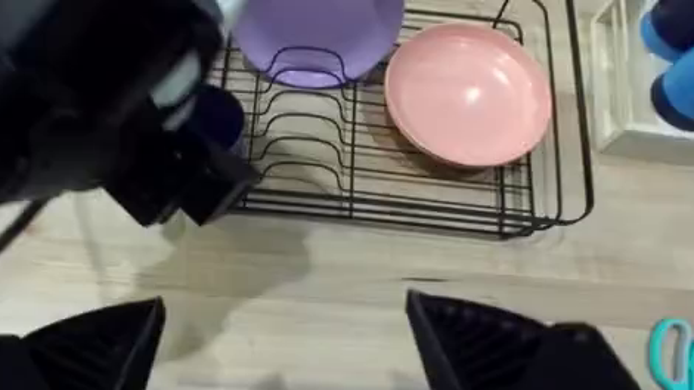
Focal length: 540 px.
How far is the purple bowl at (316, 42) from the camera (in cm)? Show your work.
Actual size ~ 16.2 cm
Opposite edges: (238, 44), (393, 44)
Apparent size = 393 - 238 = 155 px
Depth = focal length * actual size / apparent size = 540 * 16.2 / 155 = 56.4 cm
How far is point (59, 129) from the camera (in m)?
0.212
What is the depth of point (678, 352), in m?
0.539
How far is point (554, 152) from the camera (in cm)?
59.8
